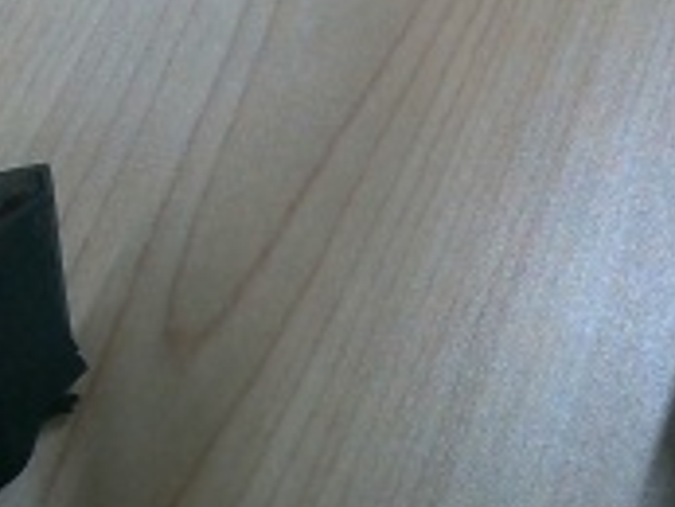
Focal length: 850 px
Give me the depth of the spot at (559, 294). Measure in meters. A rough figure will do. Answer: 0.11 m.
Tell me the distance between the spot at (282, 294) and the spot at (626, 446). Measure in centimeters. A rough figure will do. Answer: 4 cm.
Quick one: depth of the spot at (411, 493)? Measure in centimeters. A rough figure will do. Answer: 10 cm.
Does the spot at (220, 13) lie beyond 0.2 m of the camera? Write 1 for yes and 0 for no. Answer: 0
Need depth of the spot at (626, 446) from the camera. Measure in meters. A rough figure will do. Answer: 0.10 m.
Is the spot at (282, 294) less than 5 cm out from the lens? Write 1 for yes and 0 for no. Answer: 0
